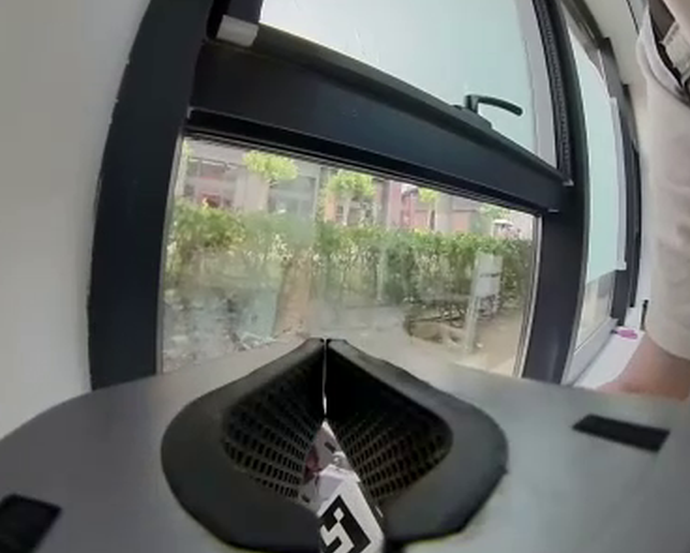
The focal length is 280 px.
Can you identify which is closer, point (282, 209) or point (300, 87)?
point (300, 87)

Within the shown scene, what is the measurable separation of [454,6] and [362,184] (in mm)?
469

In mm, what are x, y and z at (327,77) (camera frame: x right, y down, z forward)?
(-15, -194, 234)

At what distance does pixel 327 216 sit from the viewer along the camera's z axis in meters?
0.386

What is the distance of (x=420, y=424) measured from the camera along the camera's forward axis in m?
0.074

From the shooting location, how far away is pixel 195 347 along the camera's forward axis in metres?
0.319

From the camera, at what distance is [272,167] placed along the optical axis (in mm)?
322

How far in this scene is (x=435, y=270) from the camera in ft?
1.773

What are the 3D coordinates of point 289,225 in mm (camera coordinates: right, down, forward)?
(-71, -64, 356)

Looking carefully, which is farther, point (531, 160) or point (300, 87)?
point (531, 160)

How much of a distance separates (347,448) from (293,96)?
262mm

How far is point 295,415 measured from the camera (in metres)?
0.098

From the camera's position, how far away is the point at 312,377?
106 mm

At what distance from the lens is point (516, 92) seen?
1.893 feet

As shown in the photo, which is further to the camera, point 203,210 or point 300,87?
point 203,210

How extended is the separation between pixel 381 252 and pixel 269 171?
0.221m

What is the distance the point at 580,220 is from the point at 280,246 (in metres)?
0.772

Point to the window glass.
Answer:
(338, 267)
